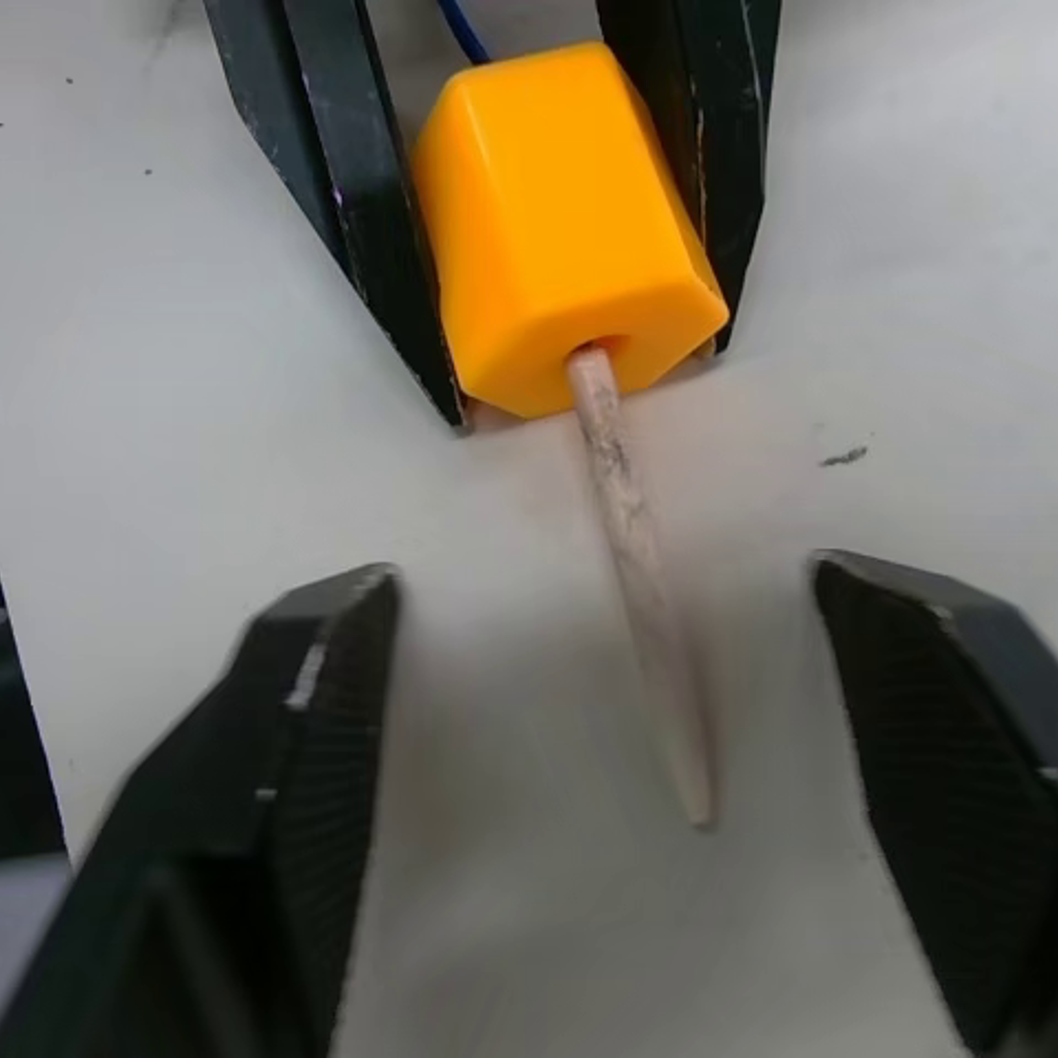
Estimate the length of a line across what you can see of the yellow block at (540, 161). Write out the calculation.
Real size: about 3.2 cm
Endpoints: (512, 60), (591, 340)
Size in pixels = sqrt((591 - 512)^2 + (340 - 60)^2) = 291 px
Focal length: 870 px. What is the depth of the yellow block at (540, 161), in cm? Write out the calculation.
Depth = focal length * real size / size in pixels = 870 * 3.2 / 291 = 9.6 cm
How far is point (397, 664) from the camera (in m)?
0.101
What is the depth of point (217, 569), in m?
0.104
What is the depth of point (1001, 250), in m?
0.117
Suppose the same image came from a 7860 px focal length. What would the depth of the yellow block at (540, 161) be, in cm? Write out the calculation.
Depth = focal length * real size / size in pixels = 7860 * 3.2 / 291 = 86.4 cm
